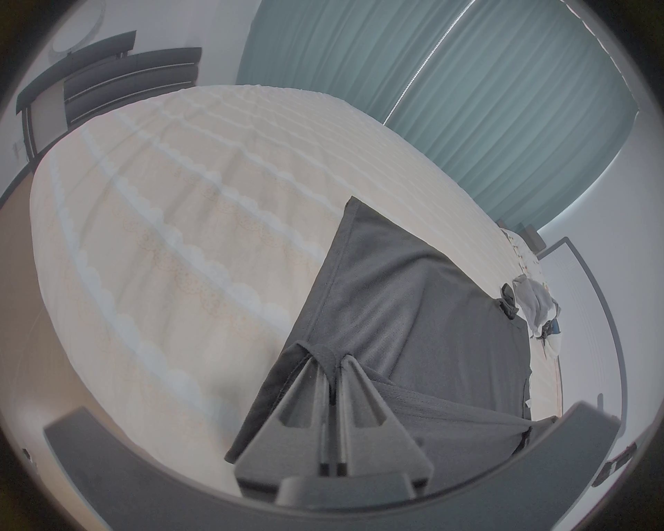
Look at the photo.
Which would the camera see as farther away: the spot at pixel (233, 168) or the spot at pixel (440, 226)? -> the spot at pixel (440, 226)
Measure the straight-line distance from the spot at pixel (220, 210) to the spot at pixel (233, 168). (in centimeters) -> approx. 7.4 cm
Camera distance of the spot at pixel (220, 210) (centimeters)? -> approx. 15.6 cm
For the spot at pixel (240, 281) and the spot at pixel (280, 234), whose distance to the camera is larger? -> the spot at pixel (280, 234)
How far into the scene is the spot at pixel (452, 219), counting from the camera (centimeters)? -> approx. 45.9 cm
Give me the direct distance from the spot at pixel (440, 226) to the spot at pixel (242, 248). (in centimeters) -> approx. 40.8 cm
